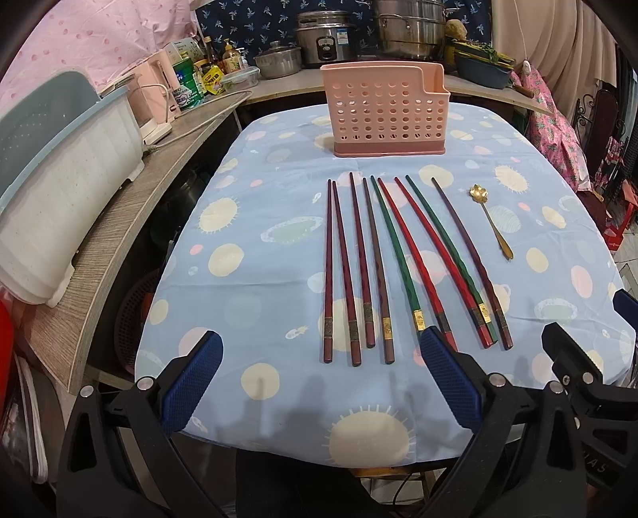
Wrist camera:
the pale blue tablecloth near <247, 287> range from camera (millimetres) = 249
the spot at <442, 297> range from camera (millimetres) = 206
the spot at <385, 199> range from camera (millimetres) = 293
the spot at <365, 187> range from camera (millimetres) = 308
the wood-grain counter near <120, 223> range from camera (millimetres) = 270
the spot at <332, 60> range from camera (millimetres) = 710
